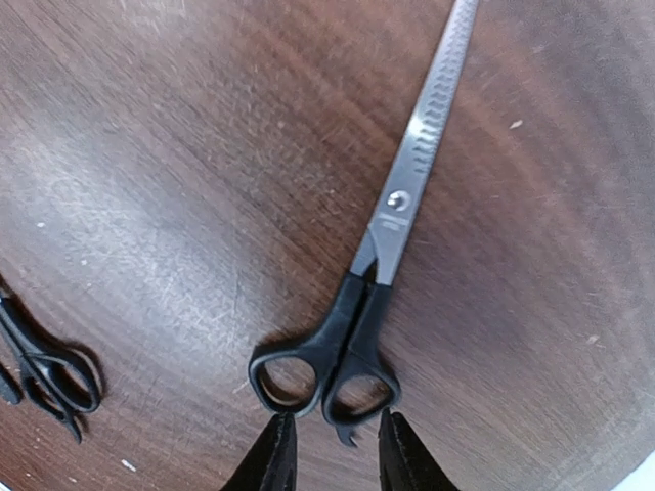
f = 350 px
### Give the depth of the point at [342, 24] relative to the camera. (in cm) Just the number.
8.3

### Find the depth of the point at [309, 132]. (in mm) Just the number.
92

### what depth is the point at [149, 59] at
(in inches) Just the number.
3.2

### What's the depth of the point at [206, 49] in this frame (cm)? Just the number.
8.2

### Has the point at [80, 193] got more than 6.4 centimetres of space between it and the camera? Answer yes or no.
yes

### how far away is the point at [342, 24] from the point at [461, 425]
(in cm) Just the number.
15.9

